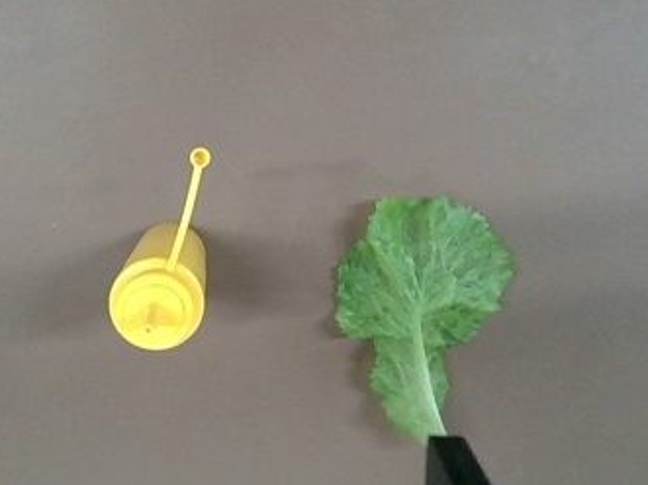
the yellow squeeze bottle less than 0.4 meters from the end effector fingertips
a: No
b: Yes

b

Along the gripper's forward direction, how far do the fingertips have left to the green lettuce leaf?
a: 0.224 meters
b: 0.147 meters
c: 0.096 meters
d: 0.342 meters

d

hmm, the green lettuce leaf... left of my hand or right?
a: left
b: right

b

